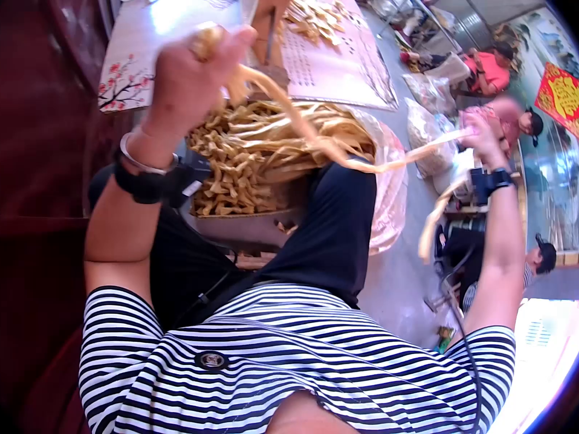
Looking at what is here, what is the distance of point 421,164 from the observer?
1.225 metres

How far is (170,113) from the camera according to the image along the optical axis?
143 mm

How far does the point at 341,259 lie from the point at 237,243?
467 millimetres

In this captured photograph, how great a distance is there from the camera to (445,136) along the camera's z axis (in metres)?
0.386

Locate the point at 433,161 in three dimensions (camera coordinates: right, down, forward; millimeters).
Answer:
(912, -327, 1143)

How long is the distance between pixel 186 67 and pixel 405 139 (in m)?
1.452

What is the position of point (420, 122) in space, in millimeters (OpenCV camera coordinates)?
(871, -589, 1165)

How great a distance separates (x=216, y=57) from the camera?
0.129 m

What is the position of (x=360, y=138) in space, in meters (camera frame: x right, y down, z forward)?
(0.177, -0.188, 0.502)

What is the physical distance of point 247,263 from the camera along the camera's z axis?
0.493 meters

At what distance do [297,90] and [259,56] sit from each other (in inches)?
3.40

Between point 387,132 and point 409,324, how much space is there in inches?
49.67

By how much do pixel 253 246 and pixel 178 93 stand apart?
2.258 ft

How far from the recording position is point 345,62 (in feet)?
1.241

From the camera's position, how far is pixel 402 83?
130.6 centimetres

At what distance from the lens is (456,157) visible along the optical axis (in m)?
1.145

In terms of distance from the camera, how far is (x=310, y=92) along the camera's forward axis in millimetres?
338

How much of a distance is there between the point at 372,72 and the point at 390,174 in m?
0.265
